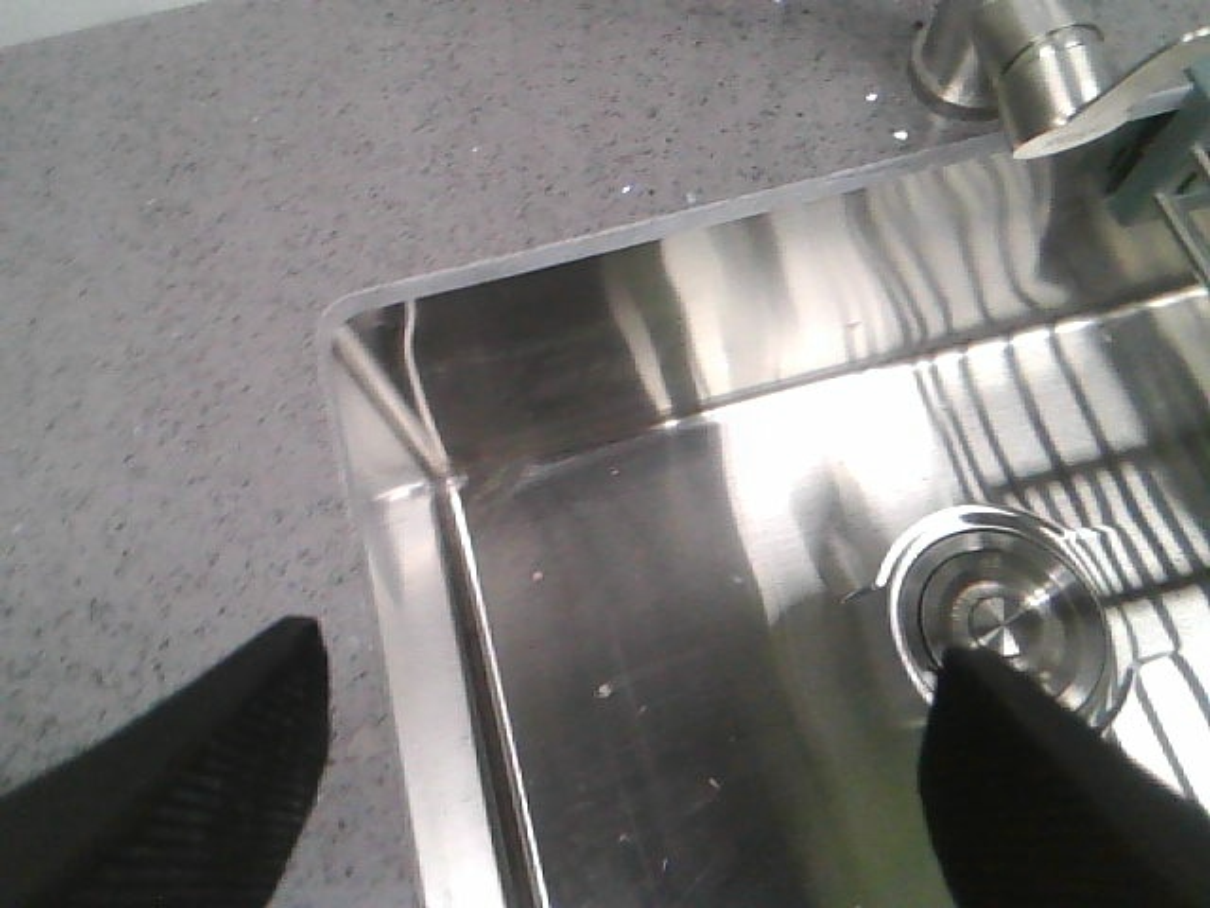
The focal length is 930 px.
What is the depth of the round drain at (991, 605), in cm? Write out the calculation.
Real span ≈ 11.2 cm
Opposite edges: (888, 593), (1104, 619)
Apparent span = √((1104 − 888)² + (619 − 593)²) = 218 px
Depth = focal length × real span / apparent span = 930 × 11.2 / 218 = 47.8 cm
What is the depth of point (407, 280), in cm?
36.7
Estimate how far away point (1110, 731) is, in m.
0.477
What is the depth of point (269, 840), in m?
0.096
